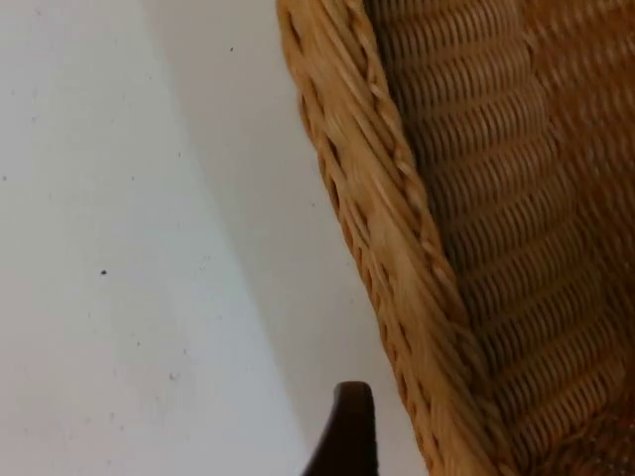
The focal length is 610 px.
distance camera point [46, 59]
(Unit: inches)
about 8.1 in

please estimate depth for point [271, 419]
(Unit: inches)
about 8.7 in

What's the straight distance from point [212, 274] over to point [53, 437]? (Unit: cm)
about 7.1 cm

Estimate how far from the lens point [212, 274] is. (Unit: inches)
about 8.5 in

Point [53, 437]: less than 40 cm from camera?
yes

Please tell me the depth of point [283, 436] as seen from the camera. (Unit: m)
about 0.223 m

